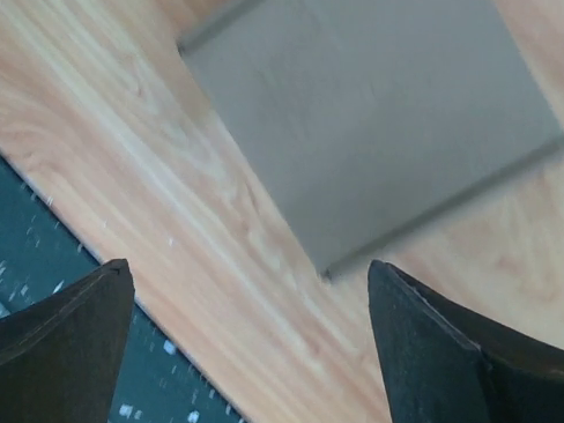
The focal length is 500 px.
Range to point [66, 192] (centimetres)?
26.1 cm
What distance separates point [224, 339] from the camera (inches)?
10.6 in
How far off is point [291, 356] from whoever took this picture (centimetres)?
26.8 cm
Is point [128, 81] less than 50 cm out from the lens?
Yes
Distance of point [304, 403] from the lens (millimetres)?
273 mm
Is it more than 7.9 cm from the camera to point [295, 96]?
Yes
